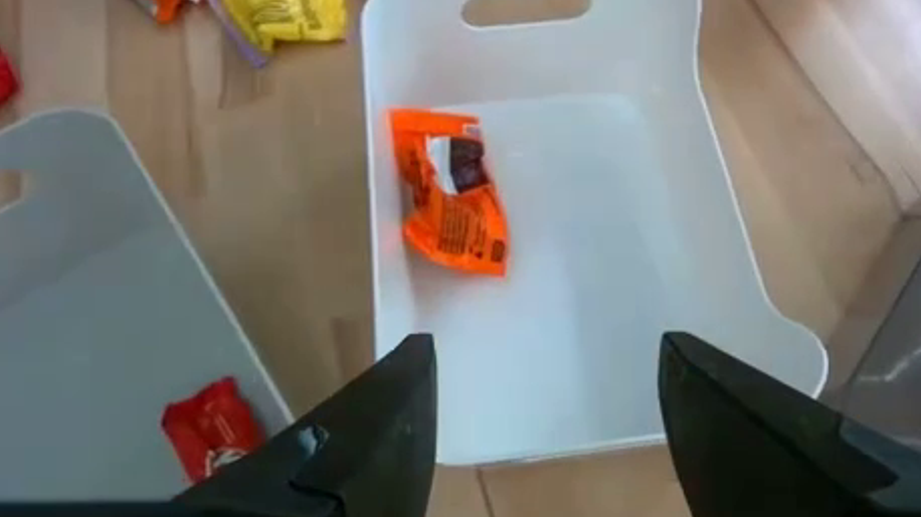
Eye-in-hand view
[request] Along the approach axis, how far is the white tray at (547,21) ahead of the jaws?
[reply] ~0.227 meters
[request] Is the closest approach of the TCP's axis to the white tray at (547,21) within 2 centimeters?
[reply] no
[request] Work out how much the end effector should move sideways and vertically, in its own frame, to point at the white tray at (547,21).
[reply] 0.009 meters to the right; 0.051 meters up
